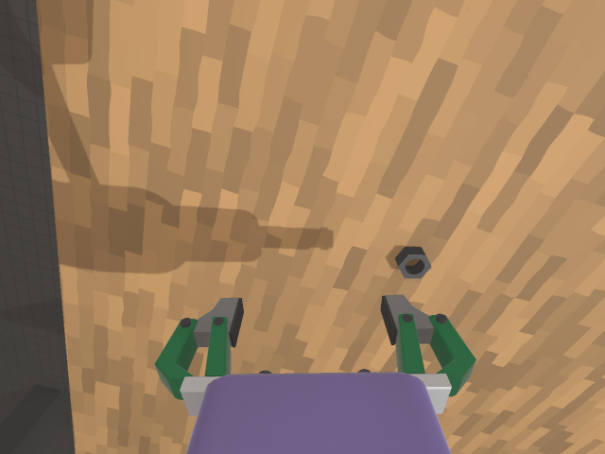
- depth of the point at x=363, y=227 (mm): 199
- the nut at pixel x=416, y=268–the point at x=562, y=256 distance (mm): 98
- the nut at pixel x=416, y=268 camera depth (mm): 207
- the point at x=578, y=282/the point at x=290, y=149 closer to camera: point at x=290, y=149
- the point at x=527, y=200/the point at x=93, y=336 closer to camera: point at x=527, y=200
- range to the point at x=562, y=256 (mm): 202
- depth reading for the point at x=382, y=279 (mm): 218
